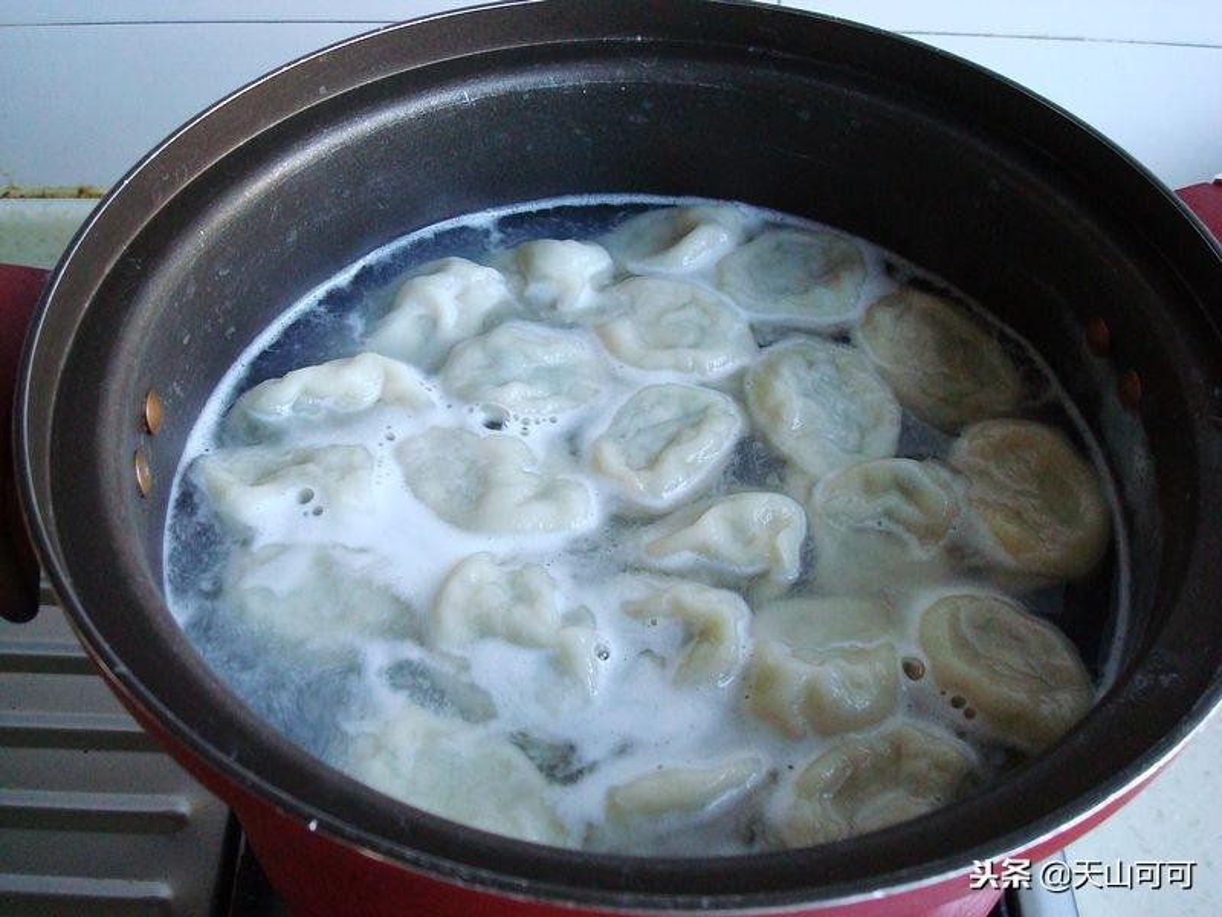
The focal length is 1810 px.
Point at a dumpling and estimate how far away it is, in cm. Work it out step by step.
Position in the image: (455, 774)
Edge pixels: (356, 732), (570, 833)
Span in pixels = √((570 - 356)² + (833 - 732)²) = 237 px
Physical span ≈ 5.5 cm
Depth = focal length × physical span / span in pixels = 1810 × 5.5 / 237 = 42.0 cm
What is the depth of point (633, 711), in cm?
44.0
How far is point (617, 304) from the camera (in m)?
0.536
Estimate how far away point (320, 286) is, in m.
0.535
